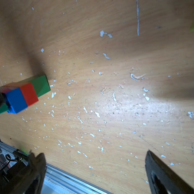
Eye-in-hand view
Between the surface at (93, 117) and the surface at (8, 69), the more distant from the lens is the surface at (8, 69).
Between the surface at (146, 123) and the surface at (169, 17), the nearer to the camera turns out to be the surface at (169, 17).
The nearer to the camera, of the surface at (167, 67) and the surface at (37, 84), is the surface at (167, 67).
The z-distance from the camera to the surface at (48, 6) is 15.1 centimeters.
